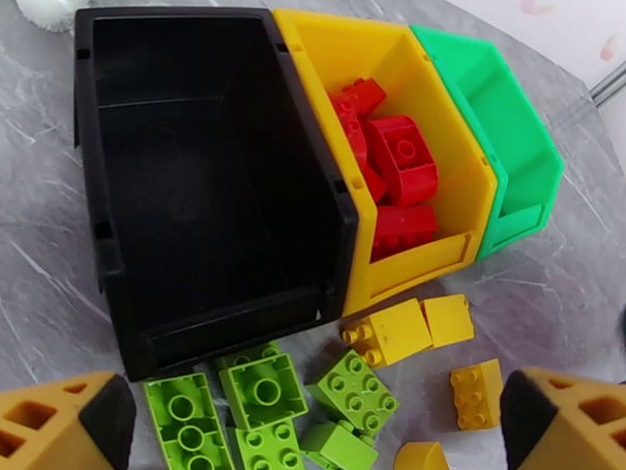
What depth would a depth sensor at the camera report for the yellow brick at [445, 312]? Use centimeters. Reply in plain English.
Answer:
The camera's distance to the yellow brick at [445, 312] comes out to 26.5 centimeters.
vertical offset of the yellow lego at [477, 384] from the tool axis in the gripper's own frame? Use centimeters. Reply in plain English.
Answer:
The up/down offset of the yellow lego at [477, 384] from the tool axis, in gripper coordinates, is 15.5 centimeters down.
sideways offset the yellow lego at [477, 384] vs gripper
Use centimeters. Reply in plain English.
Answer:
The lateral shift required before the jaws line up with the yellow lego at [477, 384] is 10.6 centimeters to the right.
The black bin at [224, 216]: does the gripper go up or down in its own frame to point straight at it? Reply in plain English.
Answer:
In the gripper's frame, pointing straight at the black bin at [224, 216] requires the gripper to move down.
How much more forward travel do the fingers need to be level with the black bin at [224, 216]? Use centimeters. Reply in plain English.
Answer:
Ignoring sideways offset, the black bin at [224, 216] is ahead of the fingertips along the tool axis by 16.3 centimeters.
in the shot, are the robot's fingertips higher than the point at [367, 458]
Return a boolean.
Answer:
True.
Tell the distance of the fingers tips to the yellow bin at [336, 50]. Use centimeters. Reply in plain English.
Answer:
The distance from the fingertips to the yellow bin at [336, 50] is 25.2 centimeters.
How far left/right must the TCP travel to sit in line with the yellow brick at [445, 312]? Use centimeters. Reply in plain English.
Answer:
The lateral move that lines the hand up with the yellow brick at [445, 312] is 8.0 centimeters to the right.
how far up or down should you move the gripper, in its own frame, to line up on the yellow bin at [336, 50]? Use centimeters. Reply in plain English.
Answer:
The gripper's vertical error to the yellow bin at [336, 50], expressed in its own frame, is 3.2 centimeters up.
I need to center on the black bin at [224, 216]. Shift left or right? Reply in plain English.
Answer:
To line up with the black bin at [224, 216], the gripper must shift left.
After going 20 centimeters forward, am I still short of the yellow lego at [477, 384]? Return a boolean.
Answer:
false
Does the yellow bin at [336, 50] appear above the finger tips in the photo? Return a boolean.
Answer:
True.
